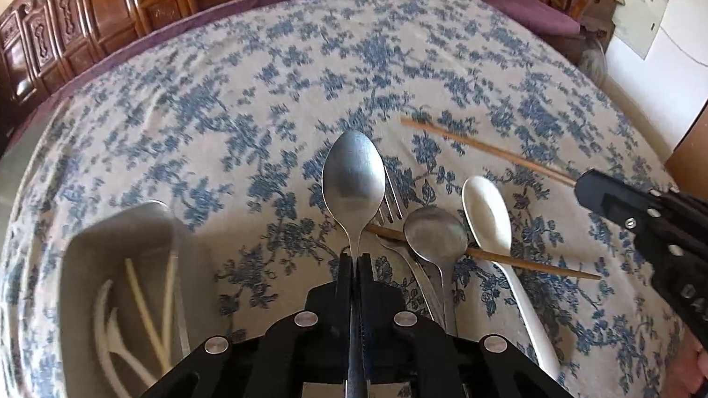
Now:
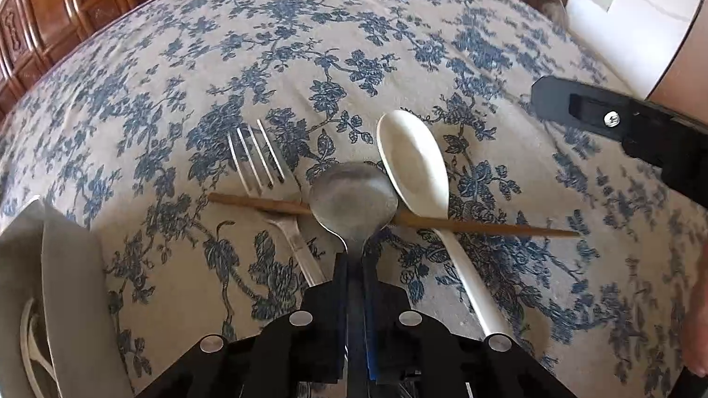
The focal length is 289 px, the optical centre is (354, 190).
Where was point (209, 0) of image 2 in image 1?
[294, 28]
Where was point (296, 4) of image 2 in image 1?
[384, 52]
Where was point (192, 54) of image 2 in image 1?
[291, 84]
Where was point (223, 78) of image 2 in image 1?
[330, 117]
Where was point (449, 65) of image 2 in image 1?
[517, 132]
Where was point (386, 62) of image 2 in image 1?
[469, 125]
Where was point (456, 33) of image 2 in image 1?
[521, 100]
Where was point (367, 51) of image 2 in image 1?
[453, 113]
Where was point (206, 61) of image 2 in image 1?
[310, 96]
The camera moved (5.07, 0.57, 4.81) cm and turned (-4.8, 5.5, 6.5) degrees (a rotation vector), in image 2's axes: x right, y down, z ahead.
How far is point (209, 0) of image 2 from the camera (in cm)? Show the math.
Match in image 1: (294, 28)
Lens distortion: too large to triangulate
Depth ≈ 30.5 cm
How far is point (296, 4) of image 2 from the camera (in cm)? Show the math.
Match in image 1: (384, 52)
Lens distortion: too large to triangulate
Depth ≈ 26.8 cm
